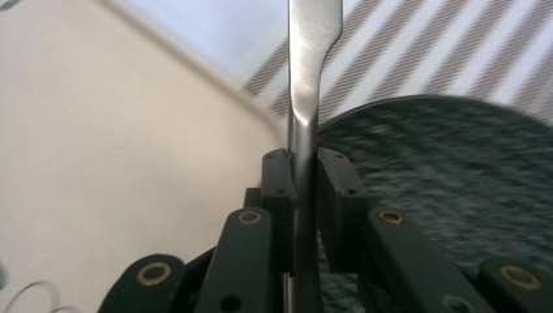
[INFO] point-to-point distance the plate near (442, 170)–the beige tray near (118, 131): 0.20 m
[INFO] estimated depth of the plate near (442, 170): 0.15 m
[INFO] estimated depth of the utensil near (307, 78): 0.10 m
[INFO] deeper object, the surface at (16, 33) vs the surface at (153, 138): the surface at (16, 33)
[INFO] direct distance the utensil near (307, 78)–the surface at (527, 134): 0.12 m
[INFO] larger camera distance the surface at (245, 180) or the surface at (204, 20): the surface at (204, 20)
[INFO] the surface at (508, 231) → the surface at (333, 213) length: 0.12 m
